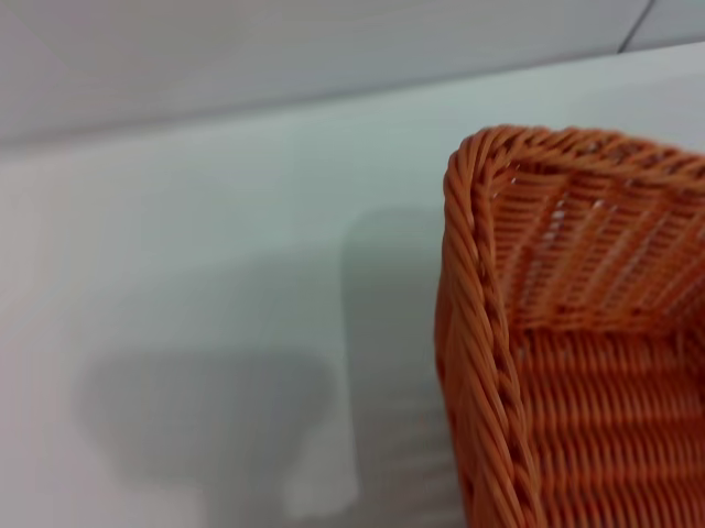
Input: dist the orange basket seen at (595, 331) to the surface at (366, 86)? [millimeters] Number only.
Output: 204
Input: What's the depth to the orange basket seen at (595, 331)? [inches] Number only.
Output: 14.8
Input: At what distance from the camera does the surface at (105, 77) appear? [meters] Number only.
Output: 0.365
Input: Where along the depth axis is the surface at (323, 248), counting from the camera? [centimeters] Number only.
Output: 37.9
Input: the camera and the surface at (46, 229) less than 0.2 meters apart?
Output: No.
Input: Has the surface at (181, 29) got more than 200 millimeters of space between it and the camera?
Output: Yes.
